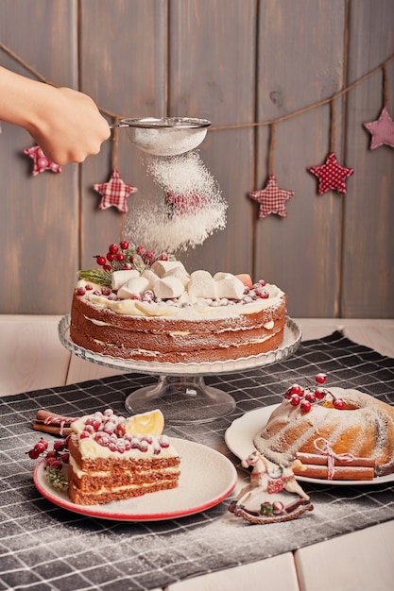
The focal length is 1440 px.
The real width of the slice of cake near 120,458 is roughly 0.09 metres.
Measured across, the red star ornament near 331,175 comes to 0.06 metres.
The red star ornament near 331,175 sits 2.12 metres from the camera.
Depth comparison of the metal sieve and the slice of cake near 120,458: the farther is the metal sieve.
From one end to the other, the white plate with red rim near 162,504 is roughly 0.20 metres.
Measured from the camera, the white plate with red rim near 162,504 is 1.46 metres away.
